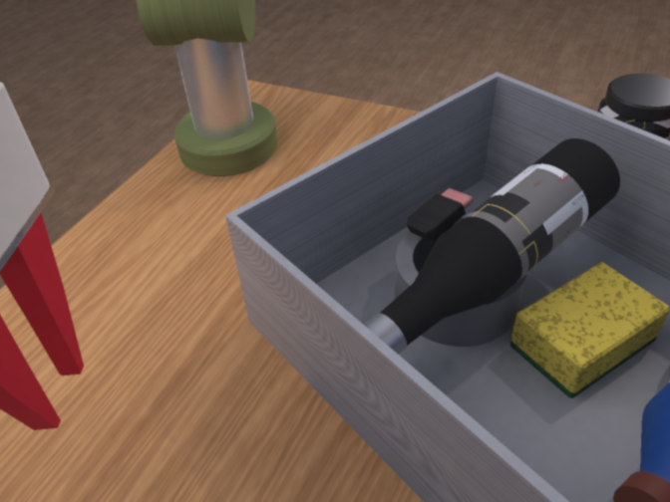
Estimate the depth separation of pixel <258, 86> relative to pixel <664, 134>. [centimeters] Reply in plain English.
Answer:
Roughly 28.6 centimetres.
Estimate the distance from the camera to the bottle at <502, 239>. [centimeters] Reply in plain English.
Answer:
Approximately 42.4 centimetres.
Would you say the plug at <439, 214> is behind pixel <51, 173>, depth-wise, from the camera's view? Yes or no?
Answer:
no
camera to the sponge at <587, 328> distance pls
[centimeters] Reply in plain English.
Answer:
Approximately 44.8 centimetres.
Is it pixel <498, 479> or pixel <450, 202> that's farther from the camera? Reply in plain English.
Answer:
Pixel <450, 202> is further.
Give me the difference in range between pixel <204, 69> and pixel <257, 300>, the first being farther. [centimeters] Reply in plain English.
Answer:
It's 13.9 centimetres deeper.
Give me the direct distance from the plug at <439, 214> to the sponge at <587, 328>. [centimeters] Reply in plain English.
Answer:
Approximately 14.0 centimetres.
